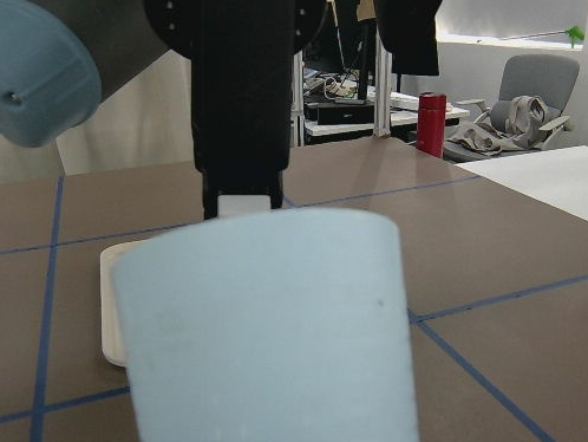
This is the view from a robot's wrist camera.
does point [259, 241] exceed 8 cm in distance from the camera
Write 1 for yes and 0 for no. 1
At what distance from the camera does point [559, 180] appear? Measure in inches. approx. 54.6 in
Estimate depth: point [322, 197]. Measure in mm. approx. 1018 mm
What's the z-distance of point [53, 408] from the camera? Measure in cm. approx. 50.3 cm
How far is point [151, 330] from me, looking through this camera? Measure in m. approx. 0.126 m
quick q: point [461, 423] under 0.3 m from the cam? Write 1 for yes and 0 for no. 0
